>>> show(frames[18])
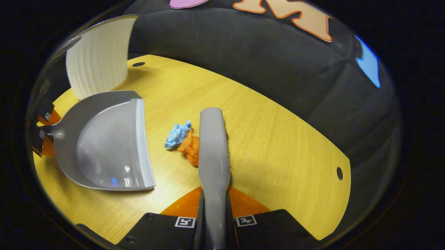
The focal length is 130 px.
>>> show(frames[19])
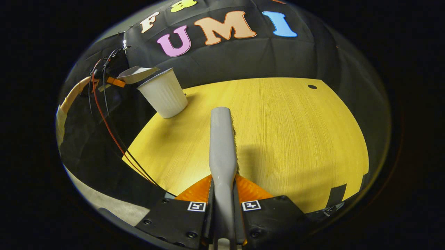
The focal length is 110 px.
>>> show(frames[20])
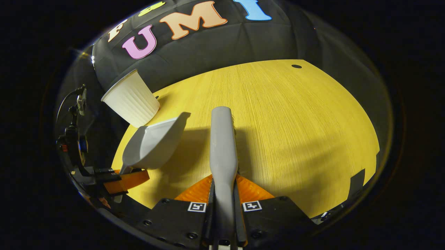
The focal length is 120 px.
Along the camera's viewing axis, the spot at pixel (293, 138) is 18.2 centimetres out.
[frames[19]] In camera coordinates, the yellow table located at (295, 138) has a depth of 25.3 centimetres.
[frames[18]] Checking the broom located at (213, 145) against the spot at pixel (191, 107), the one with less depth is the broom located at (213, 145).
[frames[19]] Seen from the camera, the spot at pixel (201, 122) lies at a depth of 41.2 centimetres.
